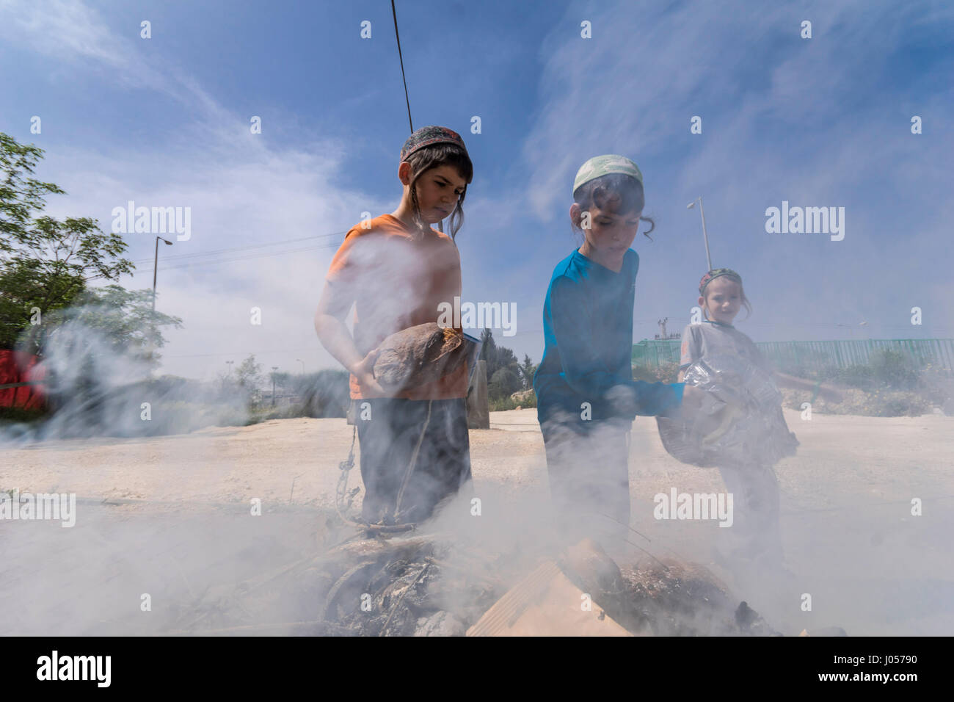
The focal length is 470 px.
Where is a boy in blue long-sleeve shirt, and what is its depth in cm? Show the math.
Location: (596, 358)
Endpoints: (588, 536), (605, 158)
Size in the image = sqrt((605 - 588)^2 + (536 - 158)^2) = 378 px
Physical size: about 105.6 cm
Distance = focal length * physical size / size in the image = 470 * 105.6 / 378 = 131.3 cm
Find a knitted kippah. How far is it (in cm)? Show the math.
Location: (430, 139)
Endpoints: (401, 148), (460, 135)
Size in the image = sqrt((460 - 401)^2 + (148 - 135)^2) = 60 px
Physical size: about 17.7 cm
Distance = focal length * physical size / size in the image = 470 * 17.7 / 60 = 138.7 cm
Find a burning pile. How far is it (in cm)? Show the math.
Location: (466, 596)
Endpoints: (203, 596), (776, 634)
Size in the image = sqrt((776 - 203)^2 + (634 - 596)^2) = 574 px
Physical size: about 139.5 cm
Distance = focal length * physical size / size in the image = 470 * 139.5 / 574 = 114.2 cm
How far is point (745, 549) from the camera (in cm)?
153.6
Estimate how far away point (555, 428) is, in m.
1.306
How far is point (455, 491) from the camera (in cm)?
144.8
